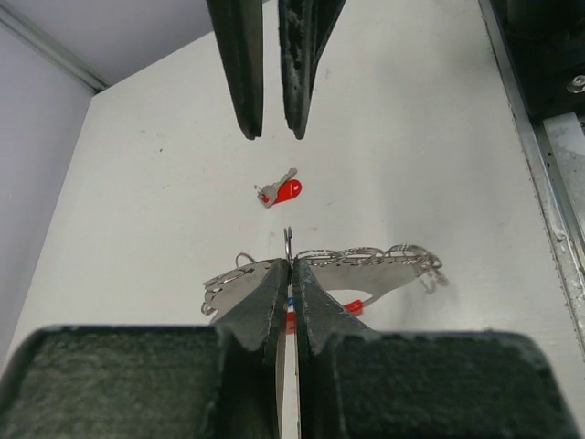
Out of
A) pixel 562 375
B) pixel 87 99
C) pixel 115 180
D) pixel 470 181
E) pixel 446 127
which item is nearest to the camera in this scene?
pixel 562 375

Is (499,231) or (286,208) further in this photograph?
(286,208)

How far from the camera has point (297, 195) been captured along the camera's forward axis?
1.241ft

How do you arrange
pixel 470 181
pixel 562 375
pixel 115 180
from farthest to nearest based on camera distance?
1. pixel 115 180
2. pixel 470 181
3. pixel 562 375

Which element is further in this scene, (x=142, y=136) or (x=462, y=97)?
(x=142, y=136)

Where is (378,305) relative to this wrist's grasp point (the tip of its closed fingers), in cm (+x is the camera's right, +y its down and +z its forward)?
(7.1, 5.0, 14.5)

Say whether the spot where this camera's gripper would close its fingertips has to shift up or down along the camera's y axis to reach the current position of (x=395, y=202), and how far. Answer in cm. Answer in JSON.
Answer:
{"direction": "up", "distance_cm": 3.6}

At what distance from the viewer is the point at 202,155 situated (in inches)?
19.03

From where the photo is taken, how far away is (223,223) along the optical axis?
416mm

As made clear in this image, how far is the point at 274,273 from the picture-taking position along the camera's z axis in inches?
4.87

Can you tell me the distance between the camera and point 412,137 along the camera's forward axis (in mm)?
338

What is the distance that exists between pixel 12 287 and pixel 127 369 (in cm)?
70.3

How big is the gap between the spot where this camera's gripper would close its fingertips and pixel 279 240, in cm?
22.0

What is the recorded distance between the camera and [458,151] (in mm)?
311

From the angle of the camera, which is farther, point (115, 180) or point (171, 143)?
point (115, 180)

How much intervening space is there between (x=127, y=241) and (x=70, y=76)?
0.474m

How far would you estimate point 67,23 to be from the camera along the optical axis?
0.657 m

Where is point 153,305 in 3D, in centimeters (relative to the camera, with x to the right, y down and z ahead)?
(-16.5, 9.7, 42.2)

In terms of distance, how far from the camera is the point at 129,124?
0.614 metres

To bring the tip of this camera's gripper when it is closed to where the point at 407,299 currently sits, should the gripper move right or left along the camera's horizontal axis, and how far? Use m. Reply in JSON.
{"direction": "right", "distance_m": 0.091}

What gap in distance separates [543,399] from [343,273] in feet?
0.485

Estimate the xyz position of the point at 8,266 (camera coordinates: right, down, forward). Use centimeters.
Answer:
(-46.1, 7.1, 57.4)

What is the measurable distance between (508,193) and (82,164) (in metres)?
0.667

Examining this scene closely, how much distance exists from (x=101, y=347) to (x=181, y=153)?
0.508 m

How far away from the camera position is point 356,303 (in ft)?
0.990

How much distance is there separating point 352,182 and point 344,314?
275 millimetres

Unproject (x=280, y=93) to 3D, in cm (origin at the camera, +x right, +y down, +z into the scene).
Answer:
(-1.6, -16.4, 45.5)
